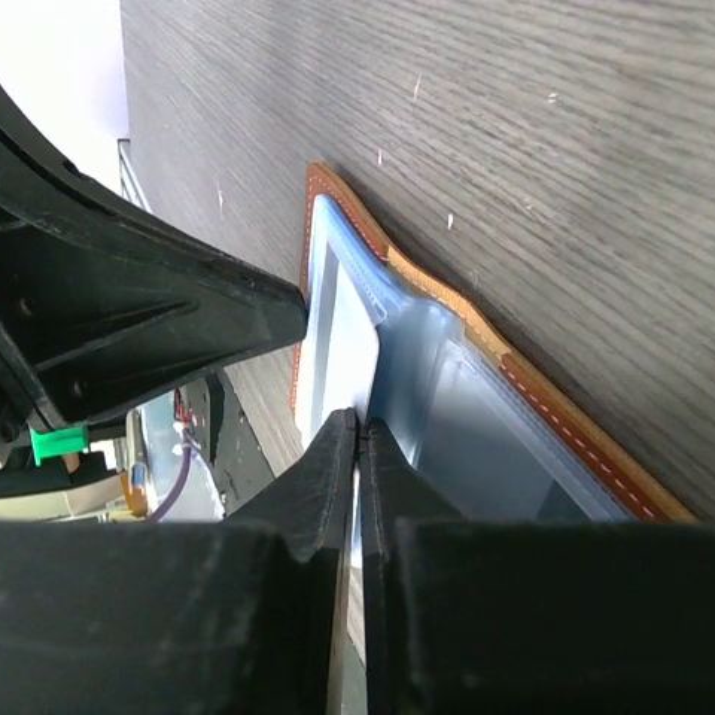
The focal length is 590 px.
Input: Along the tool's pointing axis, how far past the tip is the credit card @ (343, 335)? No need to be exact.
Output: 1 in
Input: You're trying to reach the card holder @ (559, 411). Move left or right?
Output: Right
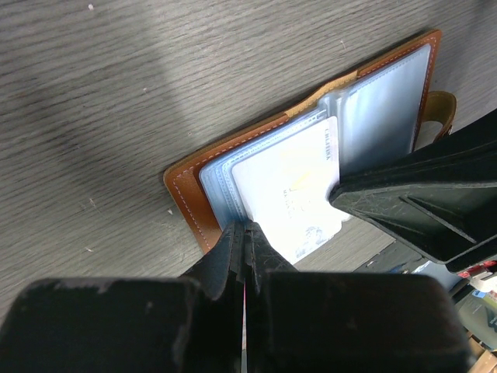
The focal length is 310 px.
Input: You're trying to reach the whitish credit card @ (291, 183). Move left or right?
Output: Right
